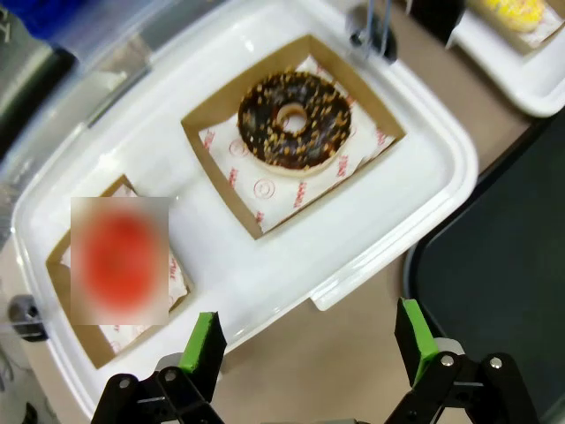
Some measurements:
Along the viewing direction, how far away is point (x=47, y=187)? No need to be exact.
Roughly 32 centimetres
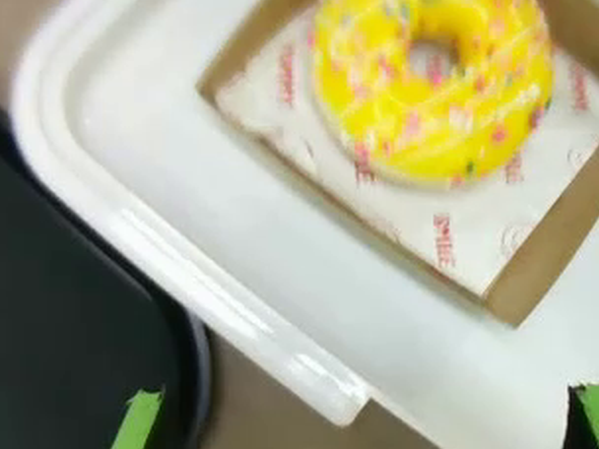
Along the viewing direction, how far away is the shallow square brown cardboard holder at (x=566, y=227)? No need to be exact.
Roughly 26 centimetres
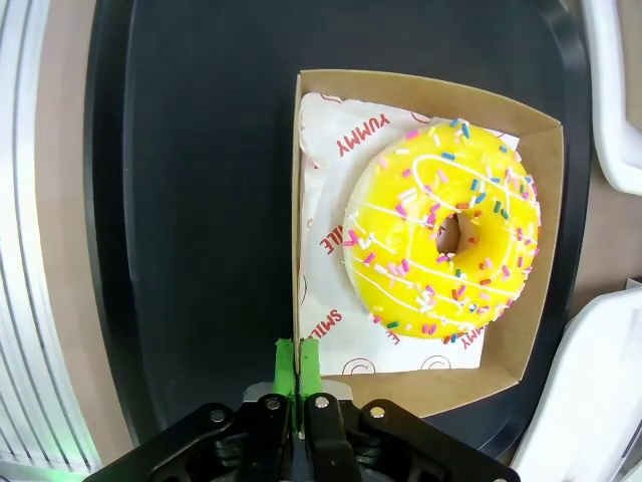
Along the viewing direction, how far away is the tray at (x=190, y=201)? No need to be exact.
Roughly 15 centimetres
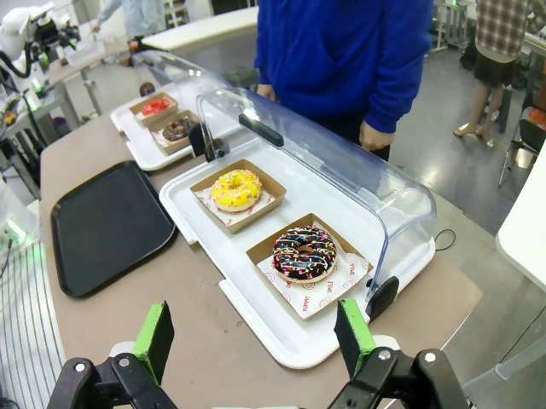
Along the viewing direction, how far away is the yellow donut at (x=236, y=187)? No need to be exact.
Roughly 57 centimetres
